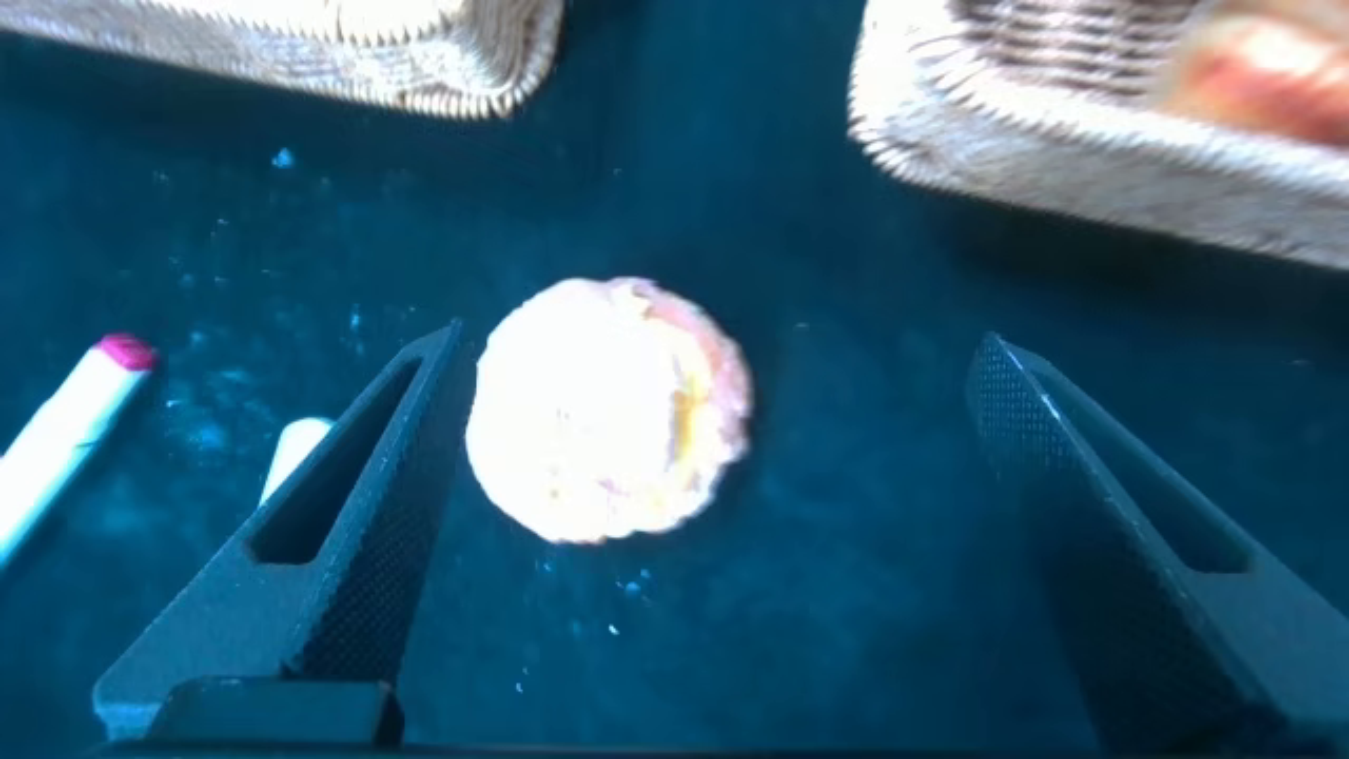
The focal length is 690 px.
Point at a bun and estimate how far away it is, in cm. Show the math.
Pixel: (608, 412)
Opposite edges: (609, 281), (609, 538)
Apparent size = 538 - 281 = 257 px
Real size ~ 6.8 cm
Depth = focal length * real size / apparent size = 690 * 6.8 / 257 = 18.3 cm
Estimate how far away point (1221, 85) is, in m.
0.16
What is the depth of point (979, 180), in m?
0.19
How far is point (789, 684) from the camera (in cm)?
22.4
